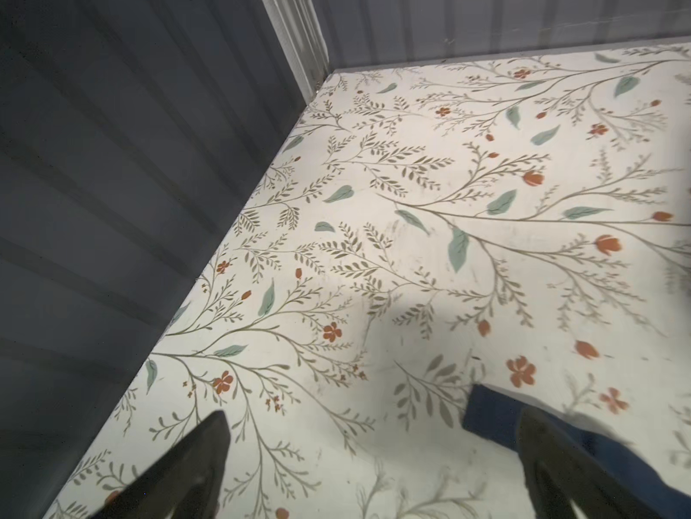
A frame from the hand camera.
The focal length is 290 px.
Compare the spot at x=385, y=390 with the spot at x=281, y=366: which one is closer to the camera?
the spot at x=385, y=390
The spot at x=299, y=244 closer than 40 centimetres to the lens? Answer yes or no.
yes
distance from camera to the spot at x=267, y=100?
41.4 centimetres
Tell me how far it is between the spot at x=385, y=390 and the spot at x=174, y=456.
13.3 centimetres
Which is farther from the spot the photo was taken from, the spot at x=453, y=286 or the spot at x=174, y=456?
the spot at x=453, y=286
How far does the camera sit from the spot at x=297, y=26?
41.8 centimetres
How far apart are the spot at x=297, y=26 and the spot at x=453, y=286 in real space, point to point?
41.4 centimetres
